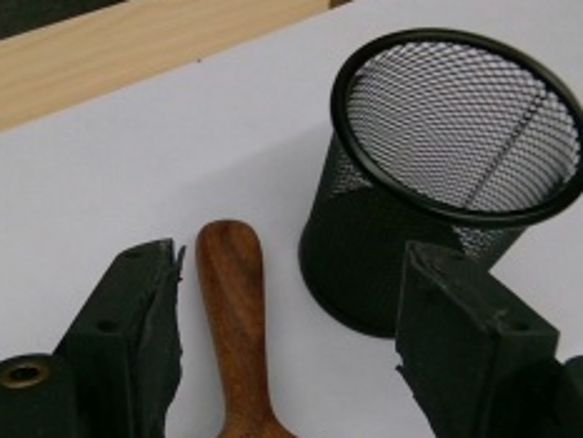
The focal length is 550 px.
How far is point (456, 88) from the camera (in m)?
0.22
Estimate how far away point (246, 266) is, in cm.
23.6
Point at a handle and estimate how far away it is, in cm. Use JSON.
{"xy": [226, 241], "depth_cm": 24.3}
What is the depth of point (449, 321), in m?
0.09
